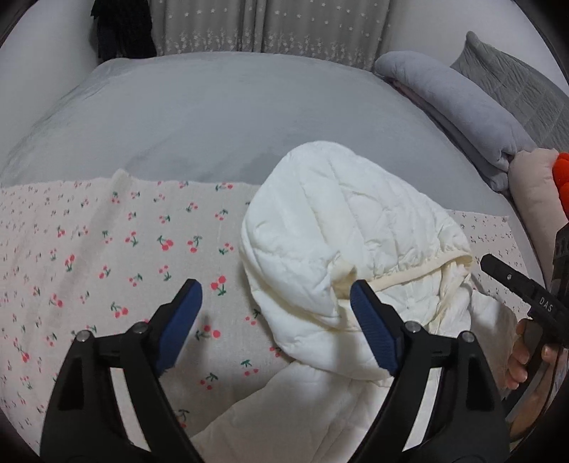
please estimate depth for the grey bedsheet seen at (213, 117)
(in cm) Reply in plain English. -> I'd estimate 31.1 cm.
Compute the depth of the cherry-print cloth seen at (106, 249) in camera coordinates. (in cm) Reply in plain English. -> Close to 16.2 cm.
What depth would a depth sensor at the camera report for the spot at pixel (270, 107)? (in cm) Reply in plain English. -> It's roughly 35.1 cm from the lens.
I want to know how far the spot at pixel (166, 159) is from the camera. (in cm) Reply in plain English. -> Estimated at 24.2 cm.
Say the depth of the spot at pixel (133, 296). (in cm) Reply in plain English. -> The depth is 14.6 cm.
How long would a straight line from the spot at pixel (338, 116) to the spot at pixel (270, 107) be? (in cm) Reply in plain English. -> I get 13.0 cm.
